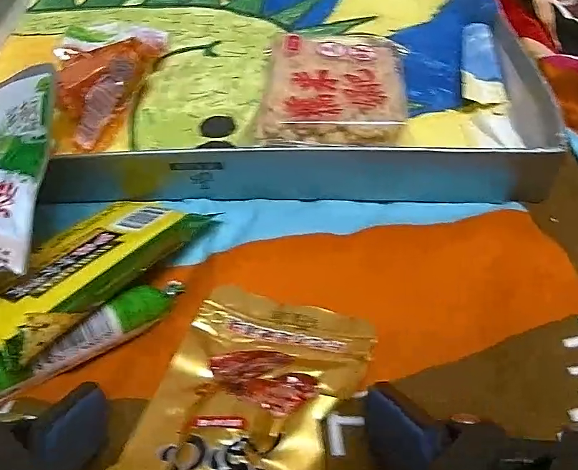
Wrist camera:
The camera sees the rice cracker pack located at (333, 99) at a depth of 10.1 in.
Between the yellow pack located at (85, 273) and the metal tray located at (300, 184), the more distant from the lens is the metal tray.
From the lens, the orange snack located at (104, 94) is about 10.7 in away.
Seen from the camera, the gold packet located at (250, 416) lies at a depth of 5.7 in.
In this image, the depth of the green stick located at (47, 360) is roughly 6.5 in.
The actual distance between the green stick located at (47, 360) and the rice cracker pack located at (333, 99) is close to 7.0 in.
